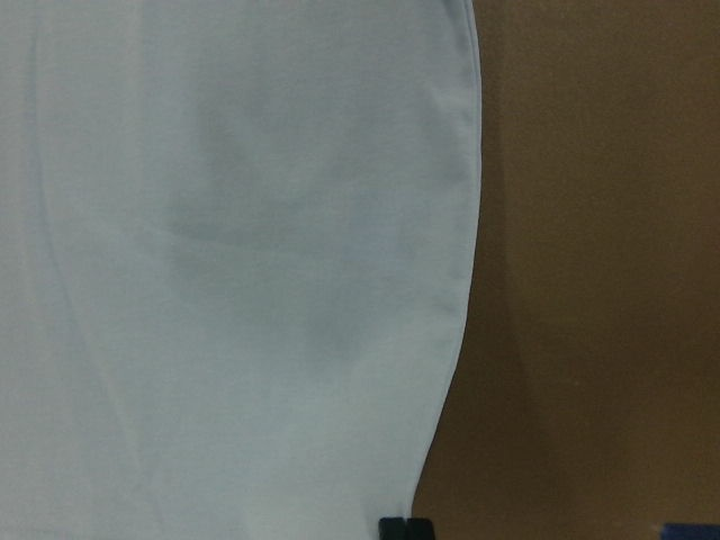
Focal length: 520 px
What's the camera's distance to the spot at [640, 68]? Tell me briefly.
Estimated at 19.5 centimeters.
What distance separates the spot at [536, 513] from the camera? Tell me briefly.
Maybe 19.6 centimeters.
How far is the spot at [430, 358] from where the picture was taken? Tell me briefly.
Its depth is about 20.3 centimeters.
